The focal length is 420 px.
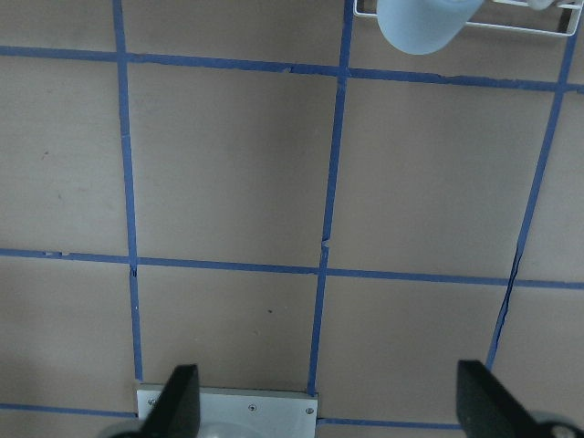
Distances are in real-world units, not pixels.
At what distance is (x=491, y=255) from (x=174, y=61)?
44.0 centimetres

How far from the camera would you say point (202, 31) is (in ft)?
1.464

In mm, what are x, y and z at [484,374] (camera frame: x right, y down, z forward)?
(59, 50, 132)

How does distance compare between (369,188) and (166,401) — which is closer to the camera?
(166,401)

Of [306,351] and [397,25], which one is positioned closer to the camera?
[397,25]

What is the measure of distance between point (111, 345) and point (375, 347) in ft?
1.181

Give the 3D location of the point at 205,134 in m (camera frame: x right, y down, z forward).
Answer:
(-0.104, -0.093, 0.482)

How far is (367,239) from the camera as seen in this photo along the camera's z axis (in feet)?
1.718

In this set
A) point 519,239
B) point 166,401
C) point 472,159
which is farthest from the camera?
point 519,239

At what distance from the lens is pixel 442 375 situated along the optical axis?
1.934 feet

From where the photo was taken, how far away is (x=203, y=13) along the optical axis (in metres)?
0.440

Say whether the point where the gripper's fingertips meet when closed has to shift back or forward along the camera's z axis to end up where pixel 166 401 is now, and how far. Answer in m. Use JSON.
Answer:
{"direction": "back", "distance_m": 0.040}

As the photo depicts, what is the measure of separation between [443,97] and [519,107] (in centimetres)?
8.6

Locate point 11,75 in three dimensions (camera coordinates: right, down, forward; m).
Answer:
(-0.314, -0.155, 0.460)

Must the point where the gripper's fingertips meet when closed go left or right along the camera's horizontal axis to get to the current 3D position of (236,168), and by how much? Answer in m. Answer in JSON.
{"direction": "left", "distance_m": 0.082}

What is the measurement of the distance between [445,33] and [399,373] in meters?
0.445

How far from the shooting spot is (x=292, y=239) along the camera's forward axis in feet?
1.719

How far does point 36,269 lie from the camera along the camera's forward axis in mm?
538

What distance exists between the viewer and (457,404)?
0.147 meters

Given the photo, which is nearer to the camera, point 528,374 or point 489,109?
point 489,109

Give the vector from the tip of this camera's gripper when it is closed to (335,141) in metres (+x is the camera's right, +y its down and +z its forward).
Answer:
(0.033, -0.146, 0.325)

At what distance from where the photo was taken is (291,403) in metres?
0.596

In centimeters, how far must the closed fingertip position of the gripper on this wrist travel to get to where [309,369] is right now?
45.4

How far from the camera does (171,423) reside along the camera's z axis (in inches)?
4.45

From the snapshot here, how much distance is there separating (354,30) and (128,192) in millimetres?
317

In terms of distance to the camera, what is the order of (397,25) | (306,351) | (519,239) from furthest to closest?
(306,351)
(519,239)
(397,25)

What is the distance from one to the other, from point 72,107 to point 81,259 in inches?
7.43
